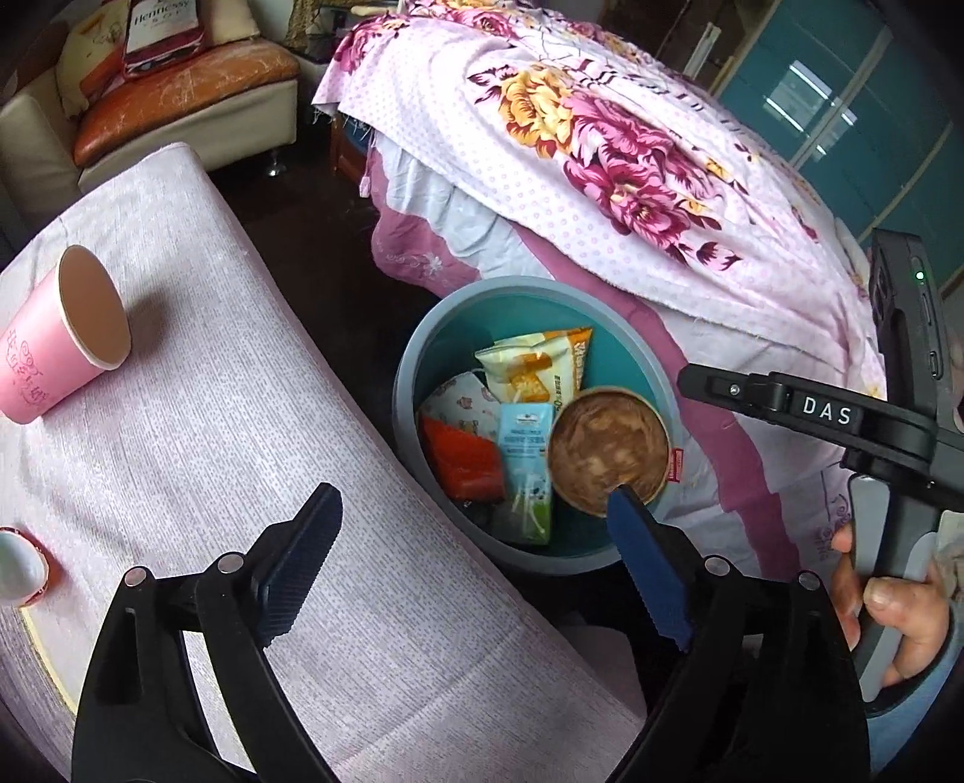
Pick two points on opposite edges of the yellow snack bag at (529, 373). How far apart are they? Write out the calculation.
Real span ≈ 9.3 cm
Endpoints: (486, 378), (583, 368)
Span in pixels = √((583 - 486)² + (378 - 368)²) = 98 px
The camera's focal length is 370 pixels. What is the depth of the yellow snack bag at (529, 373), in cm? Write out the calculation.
Depth = focal length × real span / span in pixels = 370 × 9.3 / 98 = 35.1 cm
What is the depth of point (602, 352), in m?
0.337
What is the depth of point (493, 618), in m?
0.137
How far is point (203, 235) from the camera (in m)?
0.182
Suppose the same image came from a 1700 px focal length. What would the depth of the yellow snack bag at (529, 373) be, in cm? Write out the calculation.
Depth = focal length × real span / span in pixels = 1700 × 9.3 / 98 = 161.3 cm
